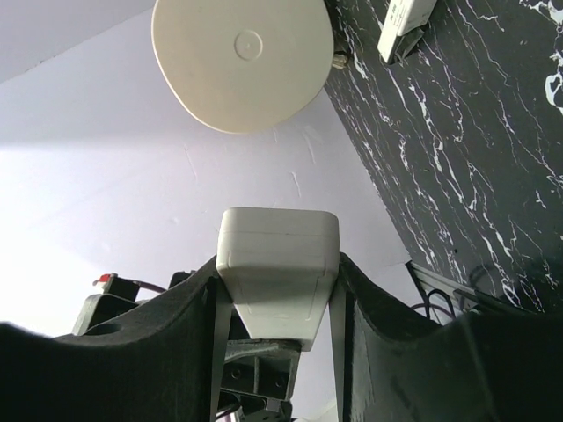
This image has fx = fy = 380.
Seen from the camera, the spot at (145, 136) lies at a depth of 82.6 cm.
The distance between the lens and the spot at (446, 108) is 36.6 cm.
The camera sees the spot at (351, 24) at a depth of 49.2 cm.
